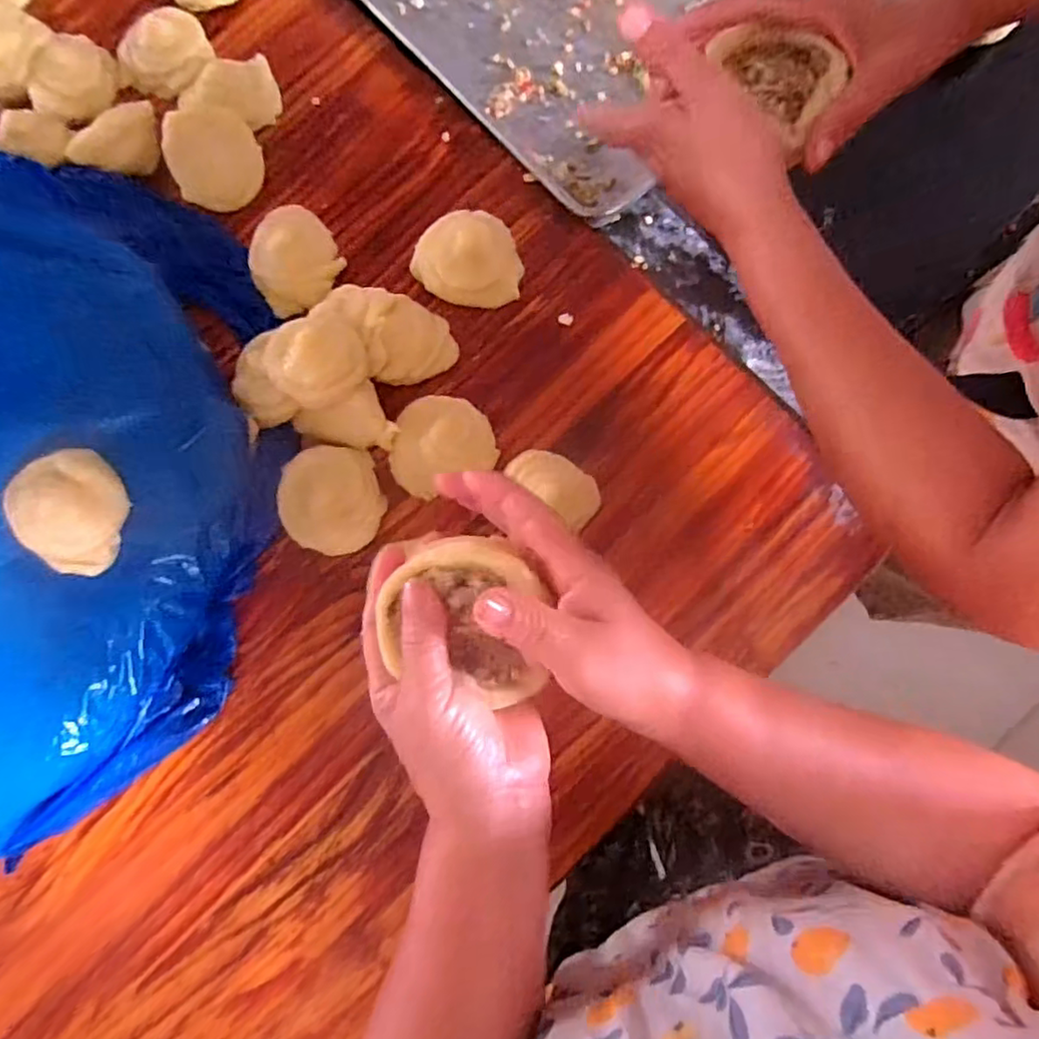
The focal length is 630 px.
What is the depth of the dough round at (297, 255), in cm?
55.6
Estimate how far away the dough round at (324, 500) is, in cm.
52.6
